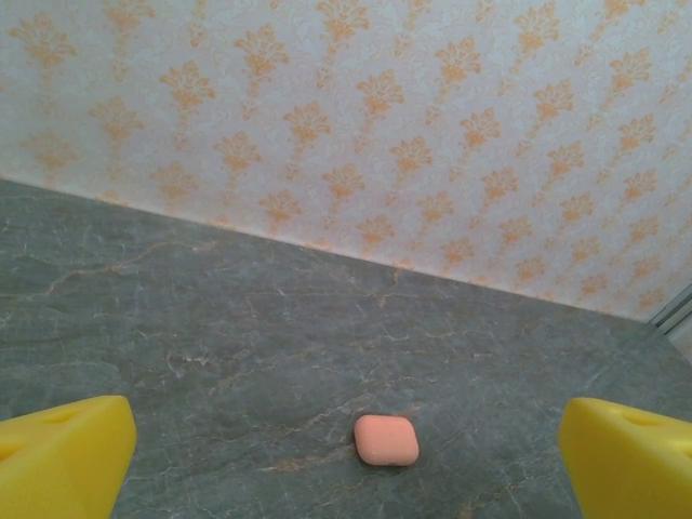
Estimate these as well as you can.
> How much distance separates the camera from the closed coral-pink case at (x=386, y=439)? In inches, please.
15.1in from the camera.
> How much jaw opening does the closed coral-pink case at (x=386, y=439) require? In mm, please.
It measures about 43mm.
